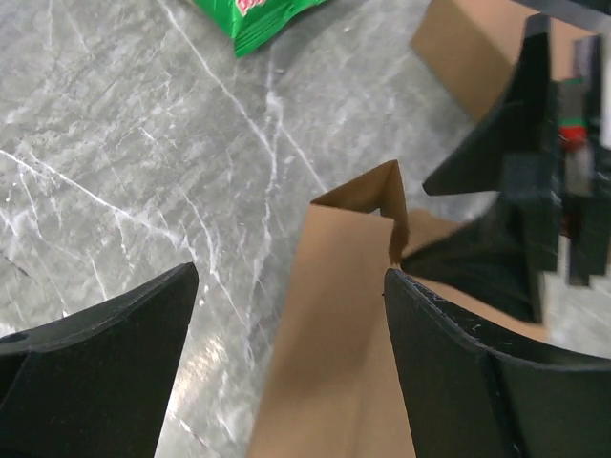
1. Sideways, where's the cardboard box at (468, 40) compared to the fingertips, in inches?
Right by 5.2in.
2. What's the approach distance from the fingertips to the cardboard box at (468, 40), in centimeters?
22.0cm.
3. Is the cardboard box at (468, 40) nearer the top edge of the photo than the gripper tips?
Yes.
